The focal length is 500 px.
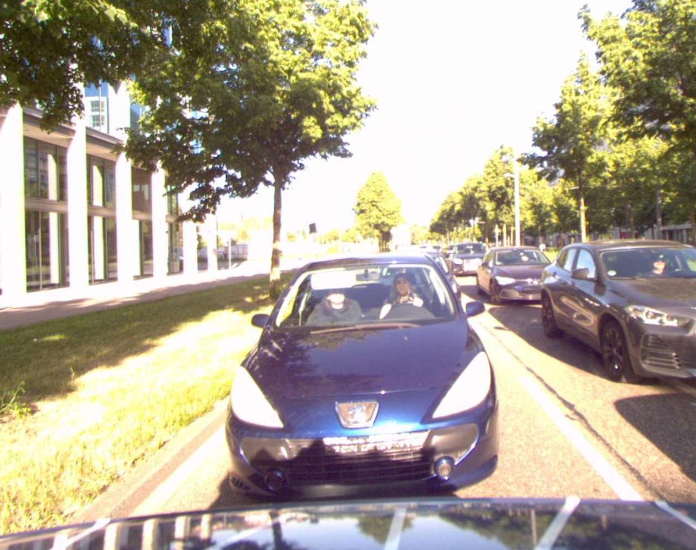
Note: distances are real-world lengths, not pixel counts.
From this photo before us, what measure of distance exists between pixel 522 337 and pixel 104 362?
6.67 metres

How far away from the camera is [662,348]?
4345mm

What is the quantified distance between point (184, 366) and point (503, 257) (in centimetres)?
850

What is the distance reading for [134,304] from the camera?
57.1ft

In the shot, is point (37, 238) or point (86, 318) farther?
point (37, 238)

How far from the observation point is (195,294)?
65.3 feet

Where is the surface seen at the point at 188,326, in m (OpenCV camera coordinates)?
(-3.36, 1.07, 11.37)

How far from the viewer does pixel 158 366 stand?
291 inches

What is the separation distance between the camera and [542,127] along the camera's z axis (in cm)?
2241

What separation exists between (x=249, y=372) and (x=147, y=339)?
691 centimetres

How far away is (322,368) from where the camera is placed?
10.9 ft

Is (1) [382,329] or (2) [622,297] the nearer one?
(1) [382,329]

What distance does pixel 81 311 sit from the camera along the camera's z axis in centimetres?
1556

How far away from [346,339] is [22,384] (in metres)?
4.79

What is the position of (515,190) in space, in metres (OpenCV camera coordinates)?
(14.34, -7.12, 40.68)

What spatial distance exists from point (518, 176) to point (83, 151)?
28.8m

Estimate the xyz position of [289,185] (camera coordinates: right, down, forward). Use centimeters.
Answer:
(-170, -274, 1537)

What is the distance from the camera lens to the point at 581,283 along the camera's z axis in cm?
585

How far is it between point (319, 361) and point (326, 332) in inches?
52.2

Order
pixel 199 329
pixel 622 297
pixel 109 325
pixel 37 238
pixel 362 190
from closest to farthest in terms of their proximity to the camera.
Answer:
pixel 622 297, pixel 199 329, pixel 109 325, pixel 37 238, pixel 362 190

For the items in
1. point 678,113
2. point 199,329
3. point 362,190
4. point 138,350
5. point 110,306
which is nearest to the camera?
point 138,350

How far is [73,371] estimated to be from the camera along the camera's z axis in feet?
24.7

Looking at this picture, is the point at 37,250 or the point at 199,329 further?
the point at 37,250
